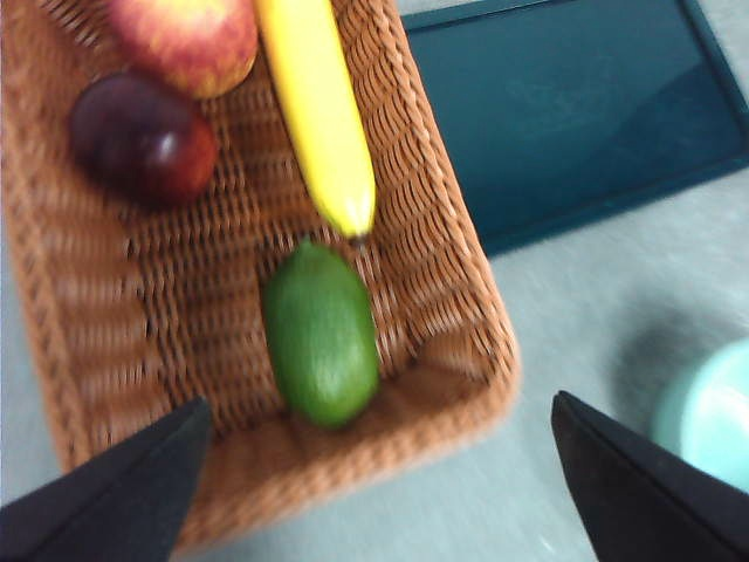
When passing the banana over to the apple, does the object travel leftward in the photo?
yes

If the photo were a map with north at the top, would the dark red fruit located at <141, 134> be north of the apple?
no

Treating the image as a 2D array with row 0 at the bottom, is the dark red fruit located at <141, 134> in a lower-numbered row than the apple?
yes

Would pushing the banana toward the apple send it rightward in this image?
no

